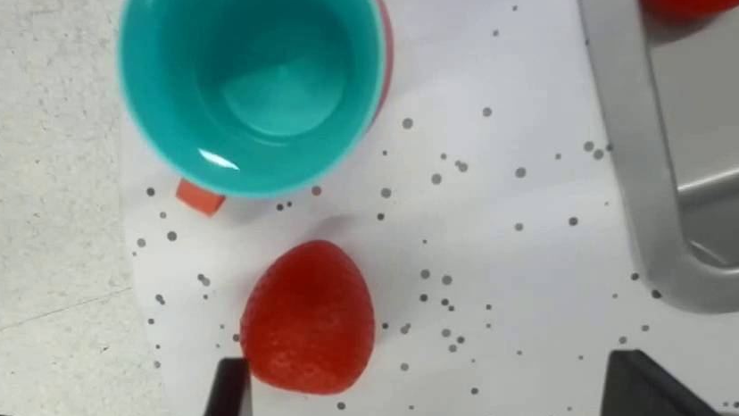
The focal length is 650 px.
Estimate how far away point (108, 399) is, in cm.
84.3
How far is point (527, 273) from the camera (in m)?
0.212
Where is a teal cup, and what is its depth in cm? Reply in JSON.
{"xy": [257, 60], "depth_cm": 18.0}
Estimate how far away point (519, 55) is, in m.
0.192
